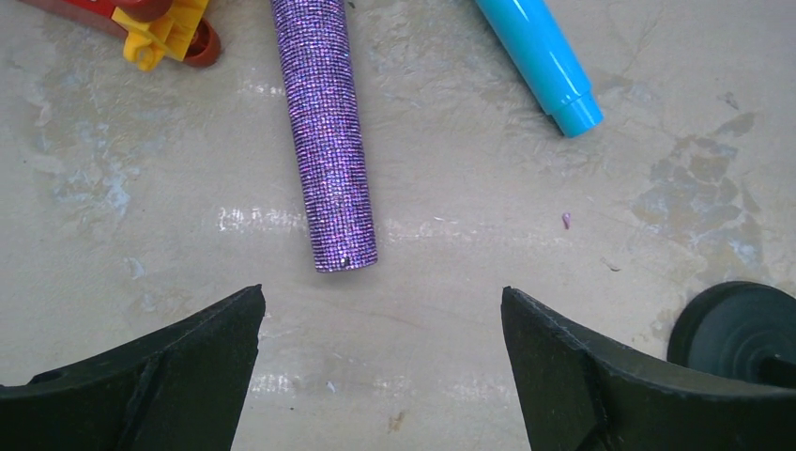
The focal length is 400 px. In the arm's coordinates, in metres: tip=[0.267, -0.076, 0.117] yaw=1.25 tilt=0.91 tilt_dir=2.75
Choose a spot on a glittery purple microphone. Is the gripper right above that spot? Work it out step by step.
Glittery purple microphone: at (311, 19)
Spot straight below the gripper: (373, 278)
Error right in the image: about -0.036 m
Error up in the image: about 0.140 m
Image right, in the arm's axes = (cos(yaw), sin(yaw)) = (cos(1.25), sin(1.25)) = (0.315, 0.949)
Image up, in the arm's axes = (-sin(yaw), cos(yaw)) = (-0.949, 0.315)
Move = error right * image right + error up * image up = -0.036 * (0.315, 0.949) + 0.140 * (-0.949, 0.315) = (-0.144, 0.010) m
Goal = tip + move = (0.267, -0.076) + (-0.144, 0.010) = (0.123, -0.066) m
Length of the move = sqrt((-0.144)^2 + 0.010^2) = 0.144 m
Lined up (within 0.02 m)? 0.144 >= 0.02, so no
